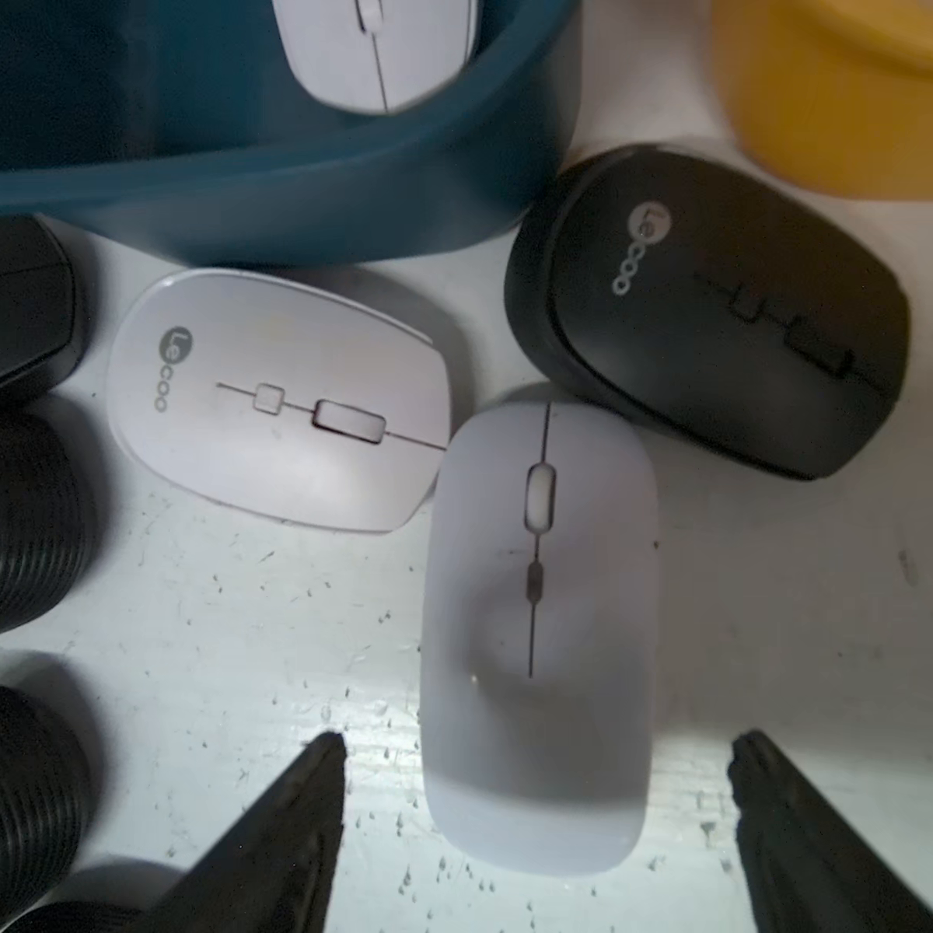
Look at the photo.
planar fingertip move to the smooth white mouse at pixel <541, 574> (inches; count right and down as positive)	[+0.0, -0.5]
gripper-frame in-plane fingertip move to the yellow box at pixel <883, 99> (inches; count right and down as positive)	[+2.4, -3.9]
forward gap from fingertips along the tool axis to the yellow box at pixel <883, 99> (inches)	1.9
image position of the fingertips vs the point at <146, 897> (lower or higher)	higher
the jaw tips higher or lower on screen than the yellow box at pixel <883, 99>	lower
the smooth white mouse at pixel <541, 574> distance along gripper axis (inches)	1.4
